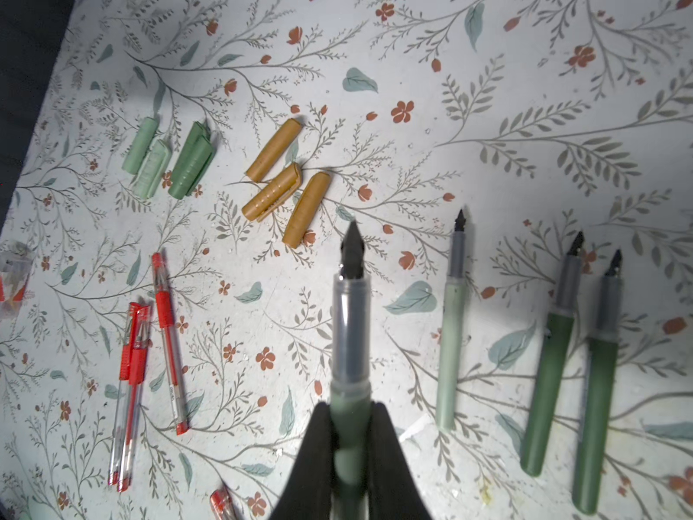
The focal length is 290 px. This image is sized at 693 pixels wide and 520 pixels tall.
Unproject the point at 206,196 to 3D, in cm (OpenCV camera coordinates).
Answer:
(-12.9, -5.5, 27.2)

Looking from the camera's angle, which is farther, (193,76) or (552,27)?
(193,76)

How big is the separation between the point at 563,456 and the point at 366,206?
178 mm

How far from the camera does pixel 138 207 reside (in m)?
0.31

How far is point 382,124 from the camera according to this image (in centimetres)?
21.4

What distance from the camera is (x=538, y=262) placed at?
0.549 feet

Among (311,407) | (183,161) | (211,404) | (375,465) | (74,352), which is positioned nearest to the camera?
(375,465)

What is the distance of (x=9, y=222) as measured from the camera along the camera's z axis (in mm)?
404

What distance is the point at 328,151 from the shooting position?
0.751 feet

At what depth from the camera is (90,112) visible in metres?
0.36

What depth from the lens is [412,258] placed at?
0.20m

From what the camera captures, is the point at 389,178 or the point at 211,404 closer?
the point at 389,178

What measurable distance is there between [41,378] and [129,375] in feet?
0.52

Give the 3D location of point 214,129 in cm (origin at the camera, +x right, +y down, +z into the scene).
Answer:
(-12.6, -11.6, 27.9)

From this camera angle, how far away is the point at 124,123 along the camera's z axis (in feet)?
1.09

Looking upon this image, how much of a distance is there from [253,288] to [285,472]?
5.05 inches

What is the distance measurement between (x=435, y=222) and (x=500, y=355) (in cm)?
8.6

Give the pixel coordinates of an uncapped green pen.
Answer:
[350,333]
